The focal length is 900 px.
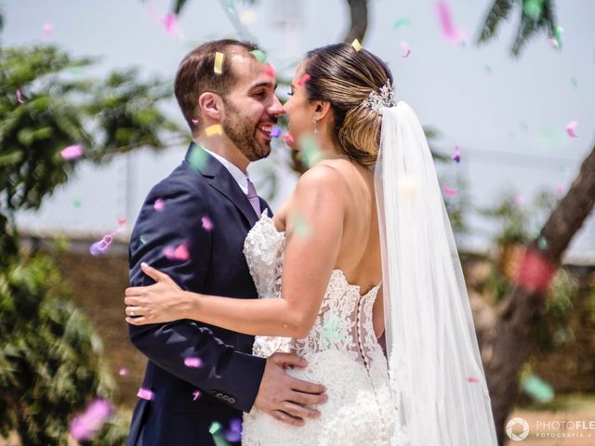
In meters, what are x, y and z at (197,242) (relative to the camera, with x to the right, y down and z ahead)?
(-0.32, 0.06, 2.91)

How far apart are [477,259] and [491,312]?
4484 millimetres

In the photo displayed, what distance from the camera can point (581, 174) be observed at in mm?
6008

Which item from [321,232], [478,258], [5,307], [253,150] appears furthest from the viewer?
[478,258]

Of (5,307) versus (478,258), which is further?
(478,258)

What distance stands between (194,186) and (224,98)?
52 cm

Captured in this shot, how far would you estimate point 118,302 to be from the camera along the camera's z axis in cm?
976

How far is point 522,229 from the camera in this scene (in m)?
12.0

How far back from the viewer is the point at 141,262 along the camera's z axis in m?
2.87

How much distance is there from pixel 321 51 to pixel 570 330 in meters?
11.1

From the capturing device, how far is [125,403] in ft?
30.0

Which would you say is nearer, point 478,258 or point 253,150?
point 253,150

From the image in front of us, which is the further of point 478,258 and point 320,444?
point 478,258

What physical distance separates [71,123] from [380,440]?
3414mm

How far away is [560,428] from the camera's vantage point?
417 inches

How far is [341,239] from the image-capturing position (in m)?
2.88

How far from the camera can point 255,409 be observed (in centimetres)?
290

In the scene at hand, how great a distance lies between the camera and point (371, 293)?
309 cm

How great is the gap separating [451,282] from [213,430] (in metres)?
0.99

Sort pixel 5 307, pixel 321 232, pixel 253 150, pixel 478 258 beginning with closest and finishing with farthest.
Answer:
pixel 321 232 < pixel 253 150 < pixel 5 307 < pixel 478 258

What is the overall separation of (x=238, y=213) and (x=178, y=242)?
1.10 ft

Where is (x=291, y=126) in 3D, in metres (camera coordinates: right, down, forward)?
(-0.02, -0.34, 3.13)

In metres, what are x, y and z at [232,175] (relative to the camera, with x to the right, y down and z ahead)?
(-0.24, -0.18, 3.29)
